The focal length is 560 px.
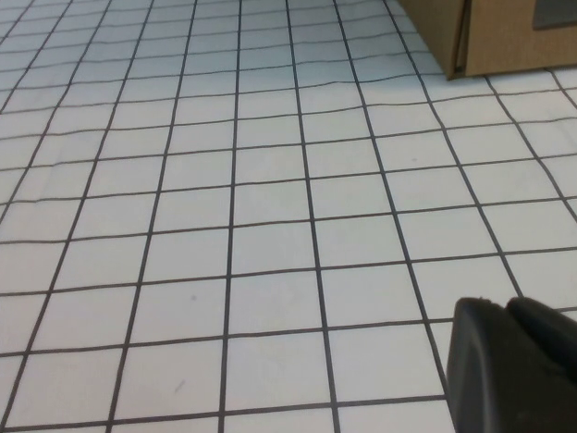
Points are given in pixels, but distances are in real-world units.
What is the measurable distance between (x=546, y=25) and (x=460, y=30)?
0.058 metres

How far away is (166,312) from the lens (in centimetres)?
26.5

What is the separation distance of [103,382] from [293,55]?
0.985ft

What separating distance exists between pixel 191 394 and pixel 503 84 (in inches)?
11.76

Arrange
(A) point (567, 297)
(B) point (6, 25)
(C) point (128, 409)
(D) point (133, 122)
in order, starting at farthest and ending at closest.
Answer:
(B) point (6, 25) → (D) point (133, 122) → (A) point (567, 297) → (C) point (128, 409)

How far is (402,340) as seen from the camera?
24.6cm

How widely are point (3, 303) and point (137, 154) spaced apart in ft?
0.413

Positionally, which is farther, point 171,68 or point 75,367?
point 171,68

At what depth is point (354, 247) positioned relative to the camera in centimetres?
28.9

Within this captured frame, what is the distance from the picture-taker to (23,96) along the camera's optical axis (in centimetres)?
43.1

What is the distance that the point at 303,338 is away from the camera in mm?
250

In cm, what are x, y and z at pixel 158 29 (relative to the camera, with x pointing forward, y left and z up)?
(50.5, 11.5, 16.7)

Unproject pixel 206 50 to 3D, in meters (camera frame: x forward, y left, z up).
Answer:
(0.466, 0.067, 0.137)

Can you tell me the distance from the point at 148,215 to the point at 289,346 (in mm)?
122

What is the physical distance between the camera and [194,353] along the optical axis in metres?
0.247

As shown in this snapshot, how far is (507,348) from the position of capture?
9.4 centimetres

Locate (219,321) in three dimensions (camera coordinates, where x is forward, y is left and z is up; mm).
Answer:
(259, 32, -48)

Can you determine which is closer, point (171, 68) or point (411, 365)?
point (411, 365)

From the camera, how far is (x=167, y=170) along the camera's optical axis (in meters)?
0.348

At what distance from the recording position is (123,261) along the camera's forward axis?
0.960 ft

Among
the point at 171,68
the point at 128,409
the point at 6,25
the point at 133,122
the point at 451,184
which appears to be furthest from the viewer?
the point at 6,25

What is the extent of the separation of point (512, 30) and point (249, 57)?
0.195 m

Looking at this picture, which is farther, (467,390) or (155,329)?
(155,329)
